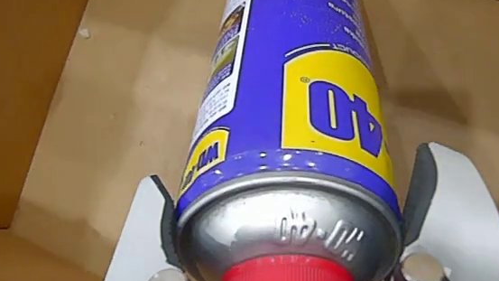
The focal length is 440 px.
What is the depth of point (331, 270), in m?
0.100
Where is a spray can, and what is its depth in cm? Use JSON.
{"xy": [287, 203], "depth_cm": 9.8}
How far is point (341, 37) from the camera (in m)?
0.136
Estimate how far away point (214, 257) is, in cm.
10.3
